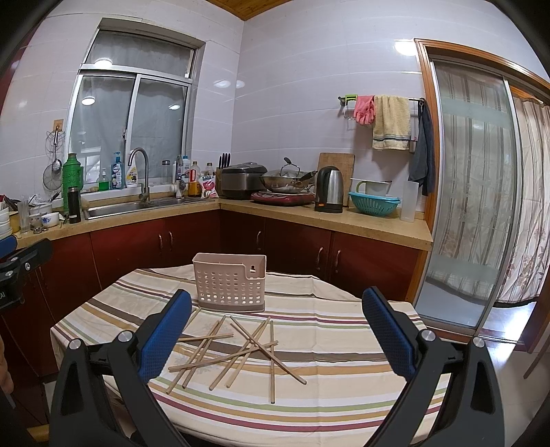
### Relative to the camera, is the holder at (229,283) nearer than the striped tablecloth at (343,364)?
No

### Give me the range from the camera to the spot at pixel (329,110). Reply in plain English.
The spot at pixel (329,110) appears at a camera distance of 1.290 m.

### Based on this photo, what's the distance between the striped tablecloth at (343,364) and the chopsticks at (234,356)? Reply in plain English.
The 3D distance between the striped tablecloth at (343,364) and the chopsticks at (234,356) comes to 0.229 m.

